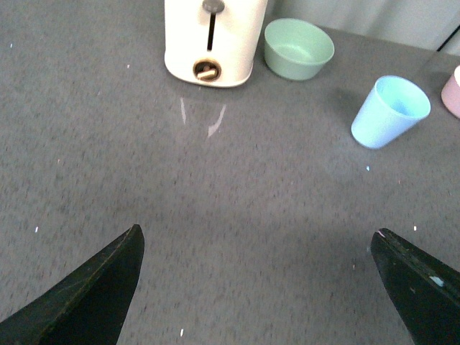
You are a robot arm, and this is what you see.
> How far does the arm still need to advance before the fingertips are even with the cup at column 385, row 109?
27.6 centimeters.
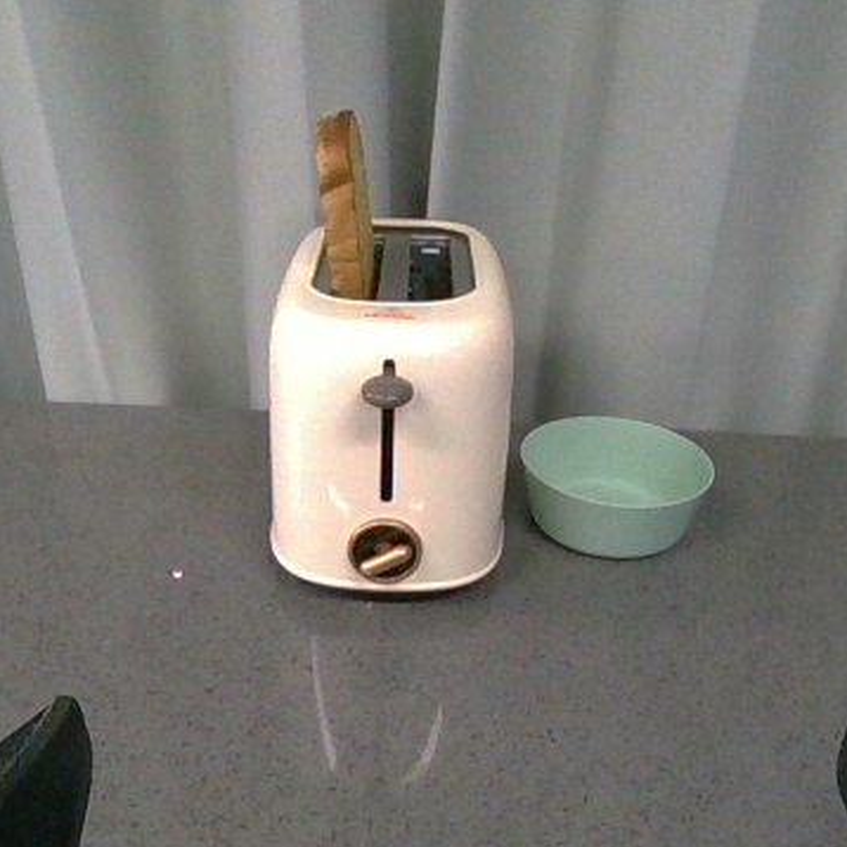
> How far does the arm still need to advance before the fingertips are even with the toaster at column 391, row 382?
34.6 centimeters.
